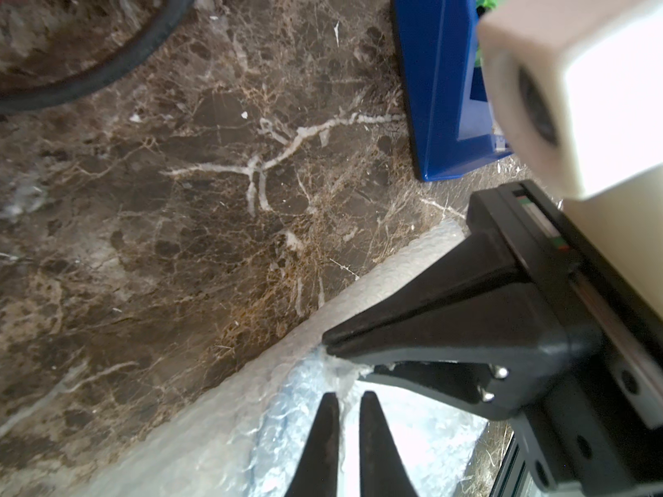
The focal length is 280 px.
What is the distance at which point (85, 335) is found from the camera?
5.22 inches

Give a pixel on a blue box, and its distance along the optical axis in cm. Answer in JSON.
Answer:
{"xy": [441, 94], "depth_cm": 21.3}

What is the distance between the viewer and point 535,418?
10.1 centimetres

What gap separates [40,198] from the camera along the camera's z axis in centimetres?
12.7

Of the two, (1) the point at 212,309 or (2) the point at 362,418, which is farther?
(1) the point at 212,309

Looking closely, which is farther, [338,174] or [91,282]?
[338,174]

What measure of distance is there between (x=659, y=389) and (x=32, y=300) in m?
0.22

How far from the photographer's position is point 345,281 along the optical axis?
0.672ft

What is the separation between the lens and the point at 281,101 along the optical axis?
0.605ft

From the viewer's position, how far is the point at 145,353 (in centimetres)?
14.4

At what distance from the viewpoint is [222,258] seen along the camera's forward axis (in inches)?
6.43

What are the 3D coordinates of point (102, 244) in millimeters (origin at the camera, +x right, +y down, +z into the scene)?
(-106, -2, 137)

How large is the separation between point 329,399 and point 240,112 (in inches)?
6.13

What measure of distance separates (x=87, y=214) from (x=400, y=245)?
0.20m

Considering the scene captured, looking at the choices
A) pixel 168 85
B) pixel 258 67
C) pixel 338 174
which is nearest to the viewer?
pixel 168 85

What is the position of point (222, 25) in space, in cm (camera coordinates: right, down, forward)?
(-6.3, -12.2, 16.7)

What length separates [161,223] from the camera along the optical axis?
5.86 inches

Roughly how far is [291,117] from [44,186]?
0.13 m
